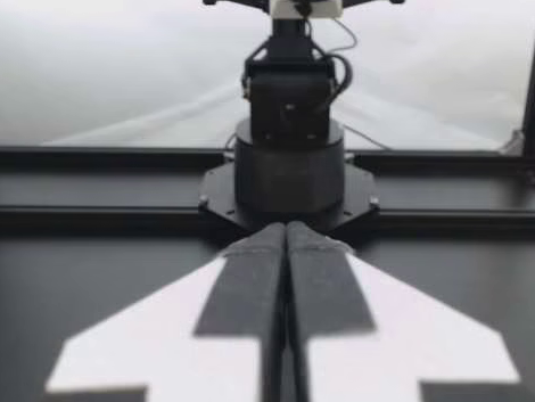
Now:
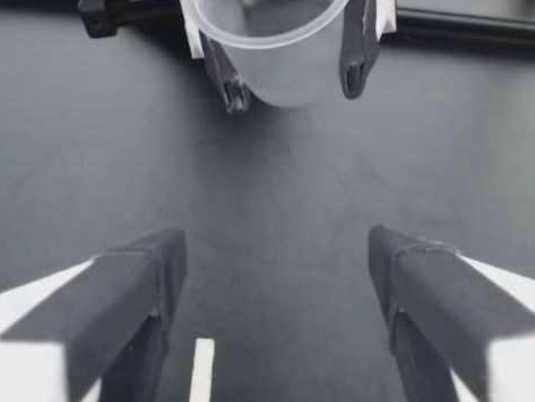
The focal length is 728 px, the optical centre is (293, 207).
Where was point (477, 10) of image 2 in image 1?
[474, 205]
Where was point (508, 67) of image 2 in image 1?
[500, 247]
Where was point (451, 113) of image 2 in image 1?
[457, 287]
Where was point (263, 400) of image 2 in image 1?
out of view
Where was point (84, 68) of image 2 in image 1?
[182, 279]
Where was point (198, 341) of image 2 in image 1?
out of view
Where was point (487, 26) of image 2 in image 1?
[481, 217]
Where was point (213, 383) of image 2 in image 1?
out of view
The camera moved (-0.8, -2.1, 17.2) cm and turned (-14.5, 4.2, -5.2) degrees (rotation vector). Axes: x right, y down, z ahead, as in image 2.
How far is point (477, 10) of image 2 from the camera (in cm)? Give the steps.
In image 1: (474, 205)
Lens distortion: small
Corrected for the turn = (474, 205) rotated by (14.5, -4.2, 5.2) degrees = (431, 33)
Shift in x = 431 - 477 = -46 px
Pixels from centre = 431 - 293 = 138 px
Depth = (focal length * move right - pixels from centre * move ahead) / shift = (728 * (-0.8) - 138 * 17.2) / (-46) = (-582.4 - 2373.6) / (-46) = -2956 / (-46) = 64.3 cm
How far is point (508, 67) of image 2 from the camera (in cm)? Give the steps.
In image 1: (500, 247)
Lens distortion: small
Corrected for the turn = (500, 247) rotated by (14.5, -4.2, 5.2) degrees = (450, 78)
Shift in x = 450 - 508 = -58 px
Pixels from centre = 450 - 293 = 157 px
Depth = (focal length * move right - pixels from centre * move ahead) / shift = (728 * (-0.8) - 157 * 17.2) / (-58) = (-582.4 - 2700.4) / (-58) = -3282.8 / (-58) = 56.6 cm
